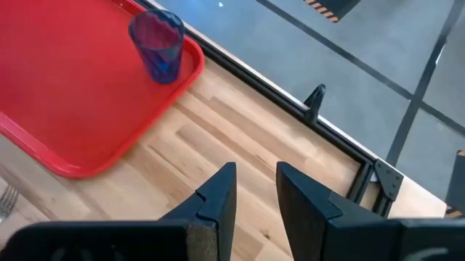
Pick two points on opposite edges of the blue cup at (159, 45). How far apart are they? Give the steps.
Actual size ≈ 8.5 cm
Edge pixels: (140, 55), (184, 33)
Size in pixels = √((184 − 140)² + (55 − 33)²) = 49 px
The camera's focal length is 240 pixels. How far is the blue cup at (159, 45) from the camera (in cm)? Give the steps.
Depth = focal length × actual size / size in pixels = 240 × 8.5 / 49 = 41.6 cm
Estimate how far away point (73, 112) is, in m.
0.426
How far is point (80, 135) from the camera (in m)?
0.413
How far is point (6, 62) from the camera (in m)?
0.441
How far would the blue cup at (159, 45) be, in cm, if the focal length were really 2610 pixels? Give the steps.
Depth = focal length × actual size / size in pixels = 2610 × 8.5 / 49 = 452.8 cm
